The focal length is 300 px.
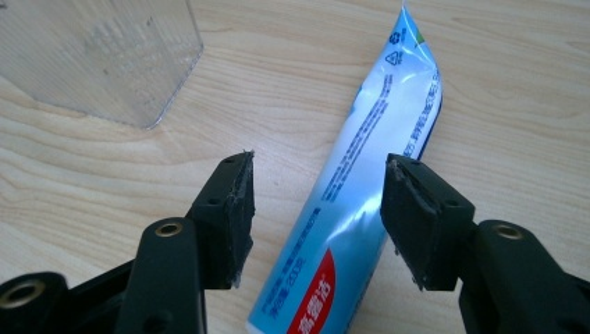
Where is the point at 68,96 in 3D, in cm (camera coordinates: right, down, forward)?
(-13.7, -4.3, 18.3)

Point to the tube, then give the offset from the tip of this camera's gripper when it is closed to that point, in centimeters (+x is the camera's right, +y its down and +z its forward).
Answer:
(369,181), offset (2.3, 0.0, 1.6)

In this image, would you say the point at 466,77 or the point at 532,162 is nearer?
the point at 532,162

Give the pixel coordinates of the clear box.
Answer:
[105,56]

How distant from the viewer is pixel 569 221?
15.1 cm

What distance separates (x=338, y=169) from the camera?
138 millimetres

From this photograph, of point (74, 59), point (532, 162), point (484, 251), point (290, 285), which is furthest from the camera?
point (532, 162)

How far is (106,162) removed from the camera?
0.597 feet

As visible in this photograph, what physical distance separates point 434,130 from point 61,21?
0.189 metres

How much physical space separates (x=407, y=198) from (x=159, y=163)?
147 mm

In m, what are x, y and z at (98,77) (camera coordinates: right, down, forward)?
(-0.098, -0.045, 0.150)

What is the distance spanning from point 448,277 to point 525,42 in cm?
21.1

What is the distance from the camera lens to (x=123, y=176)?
177 mm

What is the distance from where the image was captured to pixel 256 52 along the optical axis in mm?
216

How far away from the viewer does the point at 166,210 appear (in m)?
0.166

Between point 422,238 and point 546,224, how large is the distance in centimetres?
12.1

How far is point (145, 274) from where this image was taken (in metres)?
0.055

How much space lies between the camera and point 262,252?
153 millimetres

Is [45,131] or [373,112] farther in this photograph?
[45,131]
